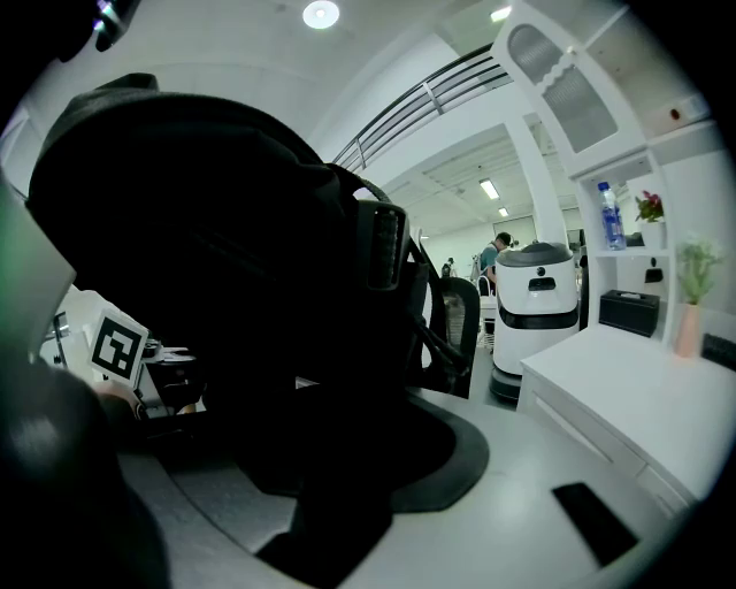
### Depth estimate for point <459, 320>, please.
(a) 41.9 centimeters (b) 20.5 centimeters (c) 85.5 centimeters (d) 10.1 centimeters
(a) 41.9 centimeters

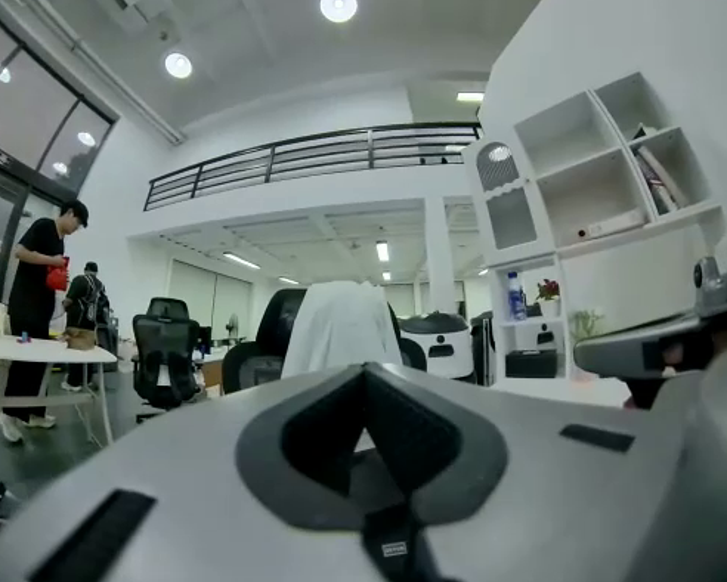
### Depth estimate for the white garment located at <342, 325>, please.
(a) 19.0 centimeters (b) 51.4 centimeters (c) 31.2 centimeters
(b) 51.4 centimeters

